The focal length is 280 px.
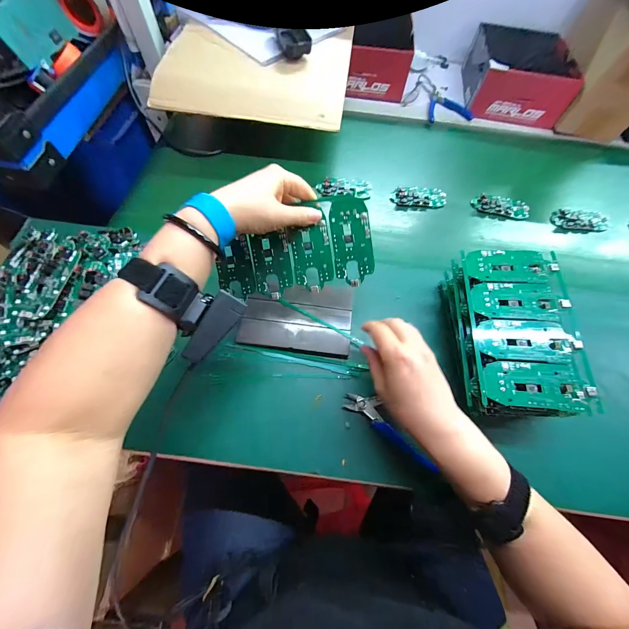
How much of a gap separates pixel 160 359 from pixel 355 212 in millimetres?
249

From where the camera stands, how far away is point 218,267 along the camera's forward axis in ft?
1.106

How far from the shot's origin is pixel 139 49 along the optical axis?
548 millimetres

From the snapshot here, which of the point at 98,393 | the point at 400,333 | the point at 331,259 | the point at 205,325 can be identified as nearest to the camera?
the point at 98,393

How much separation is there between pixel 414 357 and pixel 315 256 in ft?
0.512

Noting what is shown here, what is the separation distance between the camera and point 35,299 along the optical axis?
30.5 cm

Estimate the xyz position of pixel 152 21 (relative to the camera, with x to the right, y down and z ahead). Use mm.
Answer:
(-305, -551, 518)

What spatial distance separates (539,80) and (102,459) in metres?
0.895

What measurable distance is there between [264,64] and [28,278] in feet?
1.633

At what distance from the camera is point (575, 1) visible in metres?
0.565

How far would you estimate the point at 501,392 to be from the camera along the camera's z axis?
0.284 metres

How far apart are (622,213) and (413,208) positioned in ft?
2.118

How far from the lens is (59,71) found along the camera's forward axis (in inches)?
18.05

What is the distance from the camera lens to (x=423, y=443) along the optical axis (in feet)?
0.830

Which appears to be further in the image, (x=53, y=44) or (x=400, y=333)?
(x=53, y=44)

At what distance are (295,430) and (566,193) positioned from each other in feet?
3.258

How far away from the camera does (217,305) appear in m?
0.252

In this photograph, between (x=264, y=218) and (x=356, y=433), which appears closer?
(x=264, y=218)

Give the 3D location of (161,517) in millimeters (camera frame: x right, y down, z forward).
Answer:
(-265, 353, 479)

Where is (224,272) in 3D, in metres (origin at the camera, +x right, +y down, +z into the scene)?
(-0.110, -0.051, 0.338)

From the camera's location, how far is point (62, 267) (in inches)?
12.52

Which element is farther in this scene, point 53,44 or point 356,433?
point 53,44

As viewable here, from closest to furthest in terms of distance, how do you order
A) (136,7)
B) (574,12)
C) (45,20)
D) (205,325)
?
(205,325), (45,20), (136,7), (574,12)
